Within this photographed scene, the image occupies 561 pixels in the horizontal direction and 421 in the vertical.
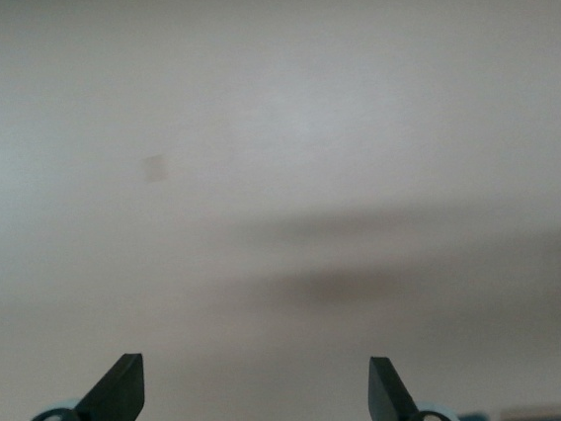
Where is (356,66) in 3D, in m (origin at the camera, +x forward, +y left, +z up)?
(0.416, -0.082, 0.155)

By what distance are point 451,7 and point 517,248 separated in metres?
0.268

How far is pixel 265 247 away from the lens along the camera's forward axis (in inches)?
17.91

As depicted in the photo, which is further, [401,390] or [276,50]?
[276,50]

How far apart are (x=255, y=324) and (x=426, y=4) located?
40.5 centimetres

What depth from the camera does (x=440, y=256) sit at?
43.3 centimetres

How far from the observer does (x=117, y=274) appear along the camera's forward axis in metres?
0.481

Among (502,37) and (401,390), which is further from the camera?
(502,37)

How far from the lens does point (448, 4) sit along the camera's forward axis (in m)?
0.397

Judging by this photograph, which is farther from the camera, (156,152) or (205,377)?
(205,377)

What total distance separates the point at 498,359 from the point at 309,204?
0.940ft

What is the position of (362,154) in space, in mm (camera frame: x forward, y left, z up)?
(428, -92, 62)

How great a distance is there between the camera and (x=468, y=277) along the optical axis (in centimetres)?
43.2

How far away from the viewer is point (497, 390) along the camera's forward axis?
17.50 inches

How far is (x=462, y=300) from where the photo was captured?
43.6cm

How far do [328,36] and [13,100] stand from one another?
38.4 cm

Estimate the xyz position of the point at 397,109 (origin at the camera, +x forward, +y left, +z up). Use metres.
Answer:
(0.417, -0.127, 0.110)

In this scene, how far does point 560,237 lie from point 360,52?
0.298 meters

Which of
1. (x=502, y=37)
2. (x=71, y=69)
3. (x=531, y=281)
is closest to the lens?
(x=502, y=37)

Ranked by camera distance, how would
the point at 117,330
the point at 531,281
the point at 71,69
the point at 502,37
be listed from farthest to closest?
the point at 117,330, the point at 71,69, the point at 531,281, the point at 502,37

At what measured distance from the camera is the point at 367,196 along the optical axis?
0.433 meters

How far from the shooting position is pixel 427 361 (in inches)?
17.71

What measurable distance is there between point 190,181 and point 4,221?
25.6cm
